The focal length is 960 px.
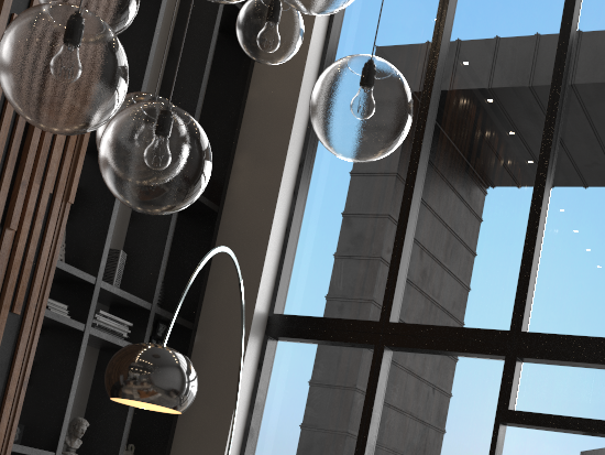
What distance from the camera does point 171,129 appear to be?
206 centimetres

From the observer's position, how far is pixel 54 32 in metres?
1.83

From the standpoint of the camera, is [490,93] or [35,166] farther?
[490,93]

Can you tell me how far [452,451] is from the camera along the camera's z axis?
218 inches

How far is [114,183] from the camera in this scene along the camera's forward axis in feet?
6.84

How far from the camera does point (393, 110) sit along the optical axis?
218cm

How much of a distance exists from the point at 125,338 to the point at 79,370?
0.58 meters

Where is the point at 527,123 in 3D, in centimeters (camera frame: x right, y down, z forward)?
(140, -63, 609)

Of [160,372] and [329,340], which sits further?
[329,340]

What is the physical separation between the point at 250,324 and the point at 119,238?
99cm

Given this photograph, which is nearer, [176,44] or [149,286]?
[149,286]

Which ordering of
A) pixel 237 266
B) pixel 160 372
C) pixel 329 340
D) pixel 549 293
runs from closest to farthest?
1. pixel 160 372
2. pixel 237 266
3. pixel 549 293
4. pixel 329 340

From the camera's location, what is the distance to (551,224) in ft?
18.9

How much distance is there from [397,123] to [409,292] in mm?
3951

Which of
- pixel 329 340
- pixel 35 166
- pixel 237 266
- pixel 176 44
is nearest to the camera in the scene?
pixel 237 266

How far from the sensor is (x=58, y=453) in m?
5.37

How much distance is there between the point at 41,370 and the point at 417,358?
2229 mm

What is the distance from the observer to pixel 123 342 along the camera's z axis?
5.84 m

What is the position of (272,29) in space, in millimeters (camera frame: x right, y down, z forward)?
(-68, -462, 2420)

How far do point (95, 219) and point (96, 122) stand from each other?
3.99m

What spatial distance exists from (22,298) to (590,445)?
19.6 meters

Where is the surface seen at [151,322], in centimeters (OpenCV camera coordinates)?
(-94, 59, 605)

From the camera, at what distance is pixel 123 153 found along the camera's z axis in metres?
2.05
